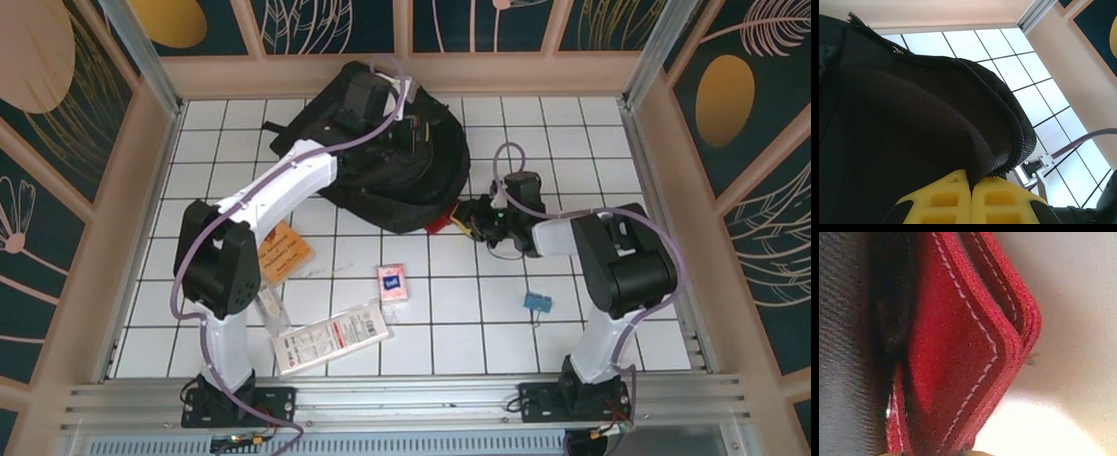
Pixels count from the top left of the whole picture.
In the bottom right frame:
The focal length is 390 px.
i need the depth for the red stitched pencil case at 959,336 8.4 cm
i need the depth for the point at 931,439 9.3 cm
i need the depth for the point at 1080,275 8.7 cm
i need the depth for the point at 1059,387 10.0 cm
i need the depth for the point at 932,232 8.7 cm
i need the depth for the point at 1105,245 8.1 cm
